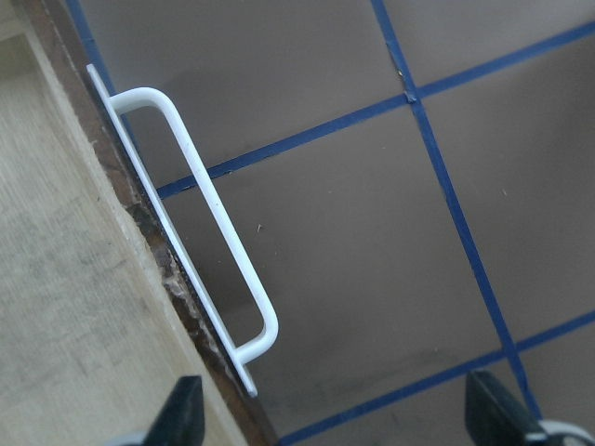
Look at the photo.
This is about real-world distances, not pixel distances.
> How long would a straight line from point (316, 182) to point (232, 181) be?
About 7.2 cm.
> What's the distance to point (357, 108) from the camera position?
About 36.9 cm.
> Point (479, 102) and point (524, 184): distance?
About 8.2 cm.
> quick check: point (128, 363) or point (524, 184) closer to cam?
Point (128, 363).
